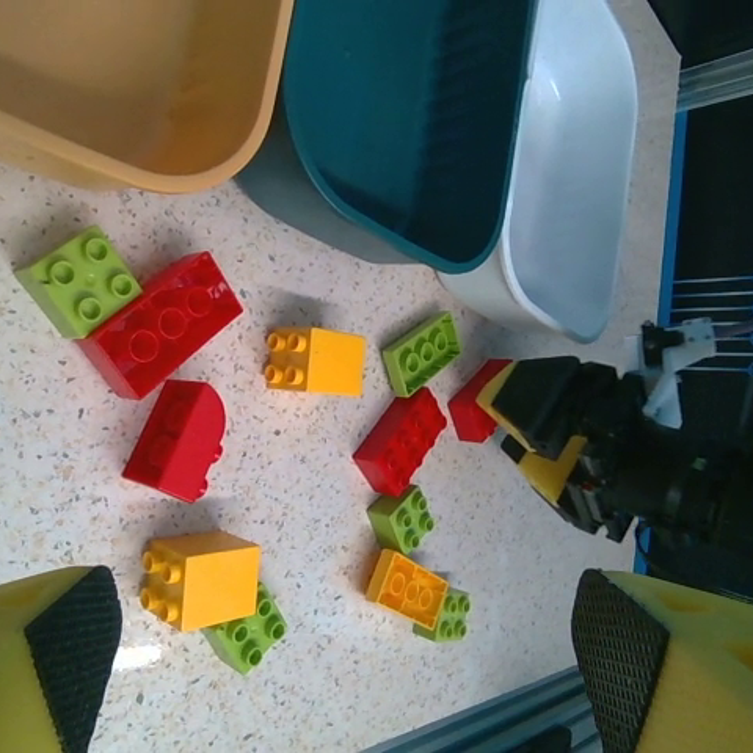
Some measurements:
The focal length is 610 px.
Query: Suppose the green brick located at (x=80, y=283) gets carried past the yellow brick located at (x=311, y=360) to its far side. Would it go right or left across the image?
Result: right
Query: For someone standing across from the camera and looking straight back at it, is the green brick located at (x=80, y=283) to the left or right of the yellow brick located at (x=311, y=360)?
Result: right
